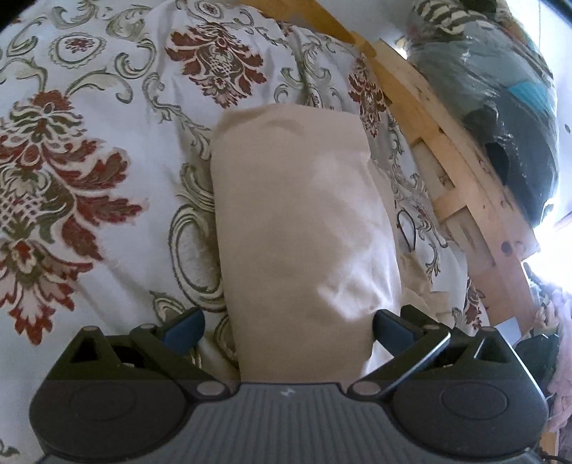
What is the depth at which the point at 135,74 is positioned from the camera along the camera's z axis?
0.618 ft

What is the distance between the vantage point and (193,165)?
19.7cm

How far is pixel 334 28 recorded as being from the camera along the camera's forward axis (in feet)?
1.642

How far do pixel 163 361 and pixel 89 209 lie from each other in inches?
4.24

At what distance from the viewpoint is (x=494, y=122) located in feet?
1.210

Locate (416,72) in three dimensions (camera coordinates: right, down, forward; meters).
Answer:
(0.338, -0.461, 0.524)

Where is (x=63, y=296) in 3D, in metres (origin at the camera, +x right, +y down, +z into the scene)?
(-0.110, 0.024, 0.093)

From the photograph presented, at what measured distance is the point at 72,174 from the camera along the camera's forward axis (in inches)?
4.80

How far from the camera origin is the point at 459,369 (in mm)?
58

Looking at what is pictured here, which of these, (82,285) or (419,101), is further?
(419,101)

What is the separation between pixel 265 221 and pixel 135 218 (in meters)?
0.080

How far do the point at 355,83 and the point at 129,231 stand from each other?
1.655 feet

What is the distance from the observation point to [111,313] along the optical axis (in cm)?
10.8

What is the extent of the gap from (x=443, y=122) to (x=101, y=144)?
25.36 inches

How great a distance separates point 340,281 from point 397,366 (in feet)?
0.235

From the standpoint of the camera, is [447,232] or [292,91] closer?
[292,91]

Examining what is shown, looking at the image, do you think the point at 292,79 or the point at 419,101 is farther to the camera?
the point at 419,101

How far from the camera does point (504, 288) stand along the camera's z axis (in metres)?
0.403

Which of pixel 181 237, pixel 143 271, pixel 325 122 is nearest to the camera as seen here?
pixel 143 271

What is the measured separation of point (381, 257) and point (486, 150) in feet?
1.586

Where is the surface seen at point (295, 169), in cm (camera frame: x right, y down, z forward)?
(0.5, -5.1, 16.9)

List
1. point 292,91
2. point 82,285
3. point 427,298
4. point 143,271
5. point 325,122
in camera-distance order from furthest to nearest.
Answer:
point 292,91
point 427,298
point 325,122
point 143,271
point 82,285

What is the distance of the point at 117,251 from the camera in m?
0.120
